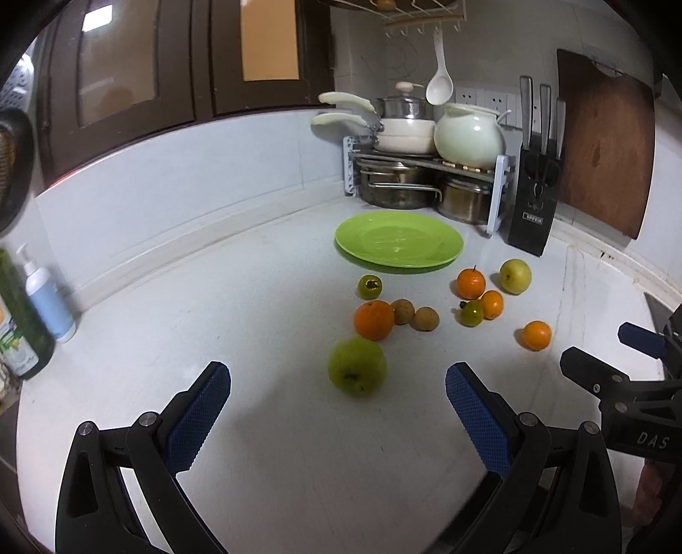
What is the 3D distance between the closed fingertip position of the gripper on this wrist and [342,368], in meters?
0.07

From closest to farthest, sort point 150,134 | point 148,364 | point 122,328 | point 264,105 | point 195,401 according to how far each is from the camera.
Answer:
point 195,401 < point 148,364 < point 122,328 < point 150,134 < point 264,105

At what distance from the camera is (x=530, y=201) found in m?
0.37

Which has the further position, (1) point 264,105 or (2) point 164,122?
(1) point 264,105

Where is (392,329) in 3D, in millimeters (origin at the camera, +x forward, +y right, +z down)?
(278, 59, 44)

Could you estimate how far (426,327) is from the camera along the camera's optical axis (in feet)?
0.87

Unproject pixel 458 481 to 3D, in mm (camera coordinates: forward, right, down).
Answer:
(140, 89, 143)

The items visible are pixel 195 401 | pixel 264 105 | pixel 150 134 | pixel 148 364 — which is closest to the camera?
pixel 195 401

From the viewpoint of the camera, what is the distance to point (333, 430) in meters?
0.19

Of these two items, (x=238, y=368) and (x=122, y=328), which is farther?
(x=122, y=328)

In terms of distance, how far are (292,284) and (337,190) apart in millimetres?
405

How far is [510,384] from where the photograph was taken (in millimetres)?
202

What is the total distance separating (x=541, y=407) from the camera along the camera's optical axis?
0.17 metres

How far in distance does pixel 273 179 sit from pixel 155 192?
10.45 inches

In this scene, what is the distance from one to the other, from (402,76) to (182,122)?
0.55 metres

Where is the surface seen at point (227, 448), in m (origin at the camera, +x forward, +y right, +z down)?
(0.172, -0.091, 0.131)

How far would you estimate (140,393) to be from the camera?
0.21m

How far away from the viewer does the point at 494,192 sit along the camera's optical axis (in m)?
0.39

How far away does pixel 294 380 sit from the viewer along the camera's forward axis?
0.23 meters

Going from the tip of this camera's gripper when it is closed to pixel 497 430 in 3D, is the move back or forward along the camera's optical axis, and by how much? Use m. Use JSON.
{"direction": "back", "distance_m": 0.071}

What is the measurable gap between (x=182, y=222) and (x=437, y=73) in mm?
655

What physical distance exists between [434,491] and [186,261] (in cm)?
50.8

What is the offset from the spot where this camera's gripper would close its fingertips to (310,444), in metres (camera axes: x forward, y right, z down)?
(0.048, -0.021, 0.087)

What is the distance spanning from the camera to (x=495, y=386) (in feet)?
0.67

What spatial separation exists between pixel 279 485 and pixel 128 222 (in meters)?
0.49

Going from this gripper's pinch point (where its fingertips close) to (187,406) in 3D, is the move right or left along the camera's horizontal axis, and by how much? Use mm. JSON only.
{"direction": "left", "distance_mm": 49}
